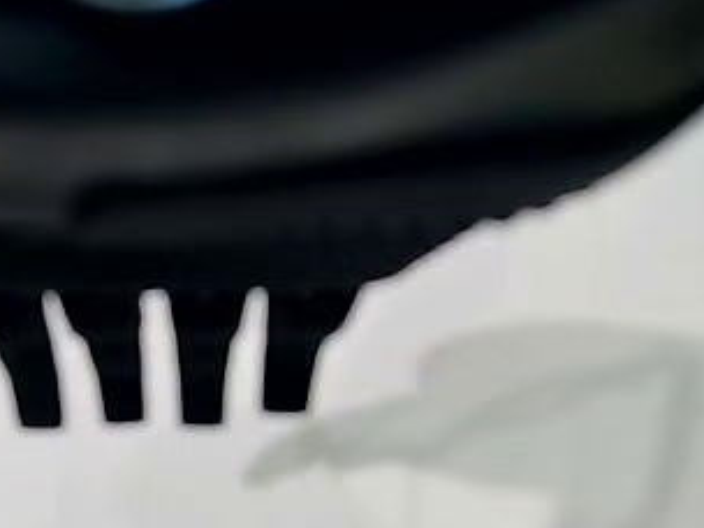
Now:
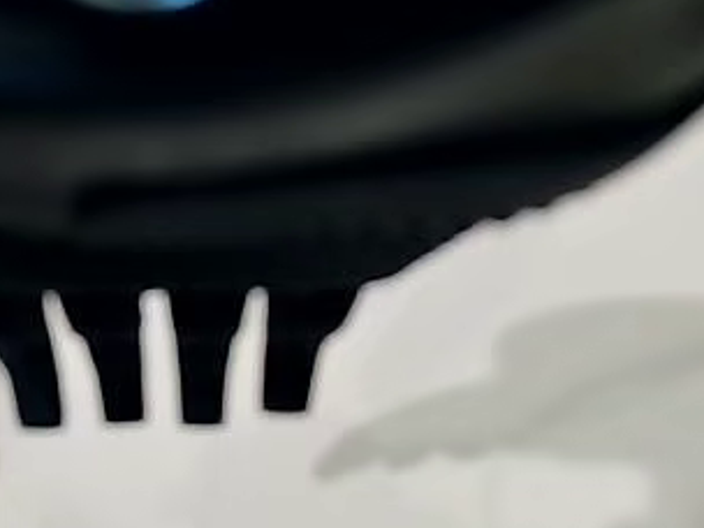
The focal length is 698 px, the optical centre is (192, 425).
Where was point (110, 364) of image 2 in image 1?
on the gripper
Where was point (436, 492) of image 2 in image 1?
[355, 502]
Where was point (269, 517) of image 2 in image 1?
[197, 519]
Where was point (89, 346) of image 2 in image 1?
on the gripper
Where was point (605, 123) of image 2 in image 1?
on the gripper
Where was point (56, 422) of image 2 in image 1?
on the gripper
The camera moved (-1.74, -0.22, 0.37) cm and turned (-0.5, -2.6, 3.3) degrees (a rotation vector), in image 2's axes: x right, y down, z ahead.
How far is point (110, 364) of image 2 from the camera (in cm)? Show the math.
Match in image 1: it moves with the camera, so can't triangulate
Depth ≈ 13.6 cm
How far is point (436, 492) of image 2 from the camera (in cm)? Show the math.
Match in image 1: (355, 502)
Lens distortion: small
Corrected for the turn = (355, 502) rotated by (0.5, 2.6, -3.3) degrees = (393, 486)
Shift in x = 393 - 436 = -43 px
Pixels from centre = 393 - 192 = 201 px
Depth = (focal length · move right - pixels from centre · move ahead) / shift = (698 · (-1.74) - 201 · 0.37) / (-43) = (-1214.52 - 74.37) / (-43) = -1288.89 / (-43) = 30.0 cm
